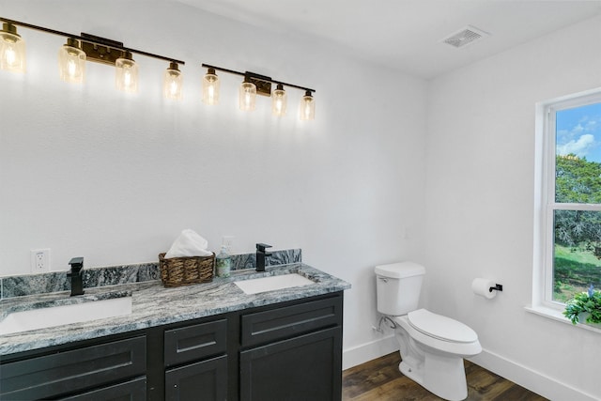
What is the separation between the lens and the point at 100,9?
1607 millimetres

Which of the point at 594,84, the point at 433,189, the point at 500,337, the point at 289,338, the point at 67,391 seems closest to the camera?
the point at 67,391

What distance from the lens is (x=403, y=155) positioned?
2.83m

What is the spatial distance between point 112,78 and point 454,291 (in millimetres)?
3092

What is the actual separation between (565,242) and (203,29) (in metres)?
2.93

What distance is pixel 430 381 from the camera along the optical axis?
7.22ft

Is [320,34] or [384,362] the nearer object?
[320,34]

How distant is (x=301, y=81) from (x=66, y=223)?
1744mm

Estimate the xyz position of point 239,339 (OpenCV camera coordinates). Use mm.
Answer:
(-296, 679, 1453)

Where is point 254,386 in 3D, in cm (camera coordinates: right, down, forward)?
(-23, 93, 149)

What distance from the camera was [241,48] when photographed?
2.01m

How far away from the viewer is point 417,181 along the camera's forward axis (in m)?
2.95

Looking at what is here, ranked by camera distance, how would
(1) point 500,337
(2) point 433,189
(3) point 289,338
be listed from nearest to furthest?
(3) point 289,338
(1) point 500,337
(2) point 433,189

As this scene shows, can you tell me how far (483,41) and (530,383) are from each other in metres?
2.57

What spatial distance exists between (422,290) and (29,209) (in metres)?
3.06

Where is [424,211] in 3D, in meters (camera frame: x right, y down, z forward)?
(1.25, 0.11, 3.00)

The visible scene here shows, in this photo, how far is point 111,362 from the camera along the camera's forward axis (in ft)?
3.90

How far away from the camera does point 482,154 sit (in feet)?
8.36

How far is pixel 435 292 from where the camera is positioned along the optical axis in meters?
2.91

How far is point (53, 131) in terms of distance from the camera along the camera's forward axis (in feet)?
5.01

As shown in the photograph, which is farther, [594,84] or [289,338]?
[594,84]

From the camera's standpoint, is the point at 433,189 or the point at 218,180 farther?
the point at 433,189

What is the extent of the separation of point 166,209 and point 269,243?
720 mm
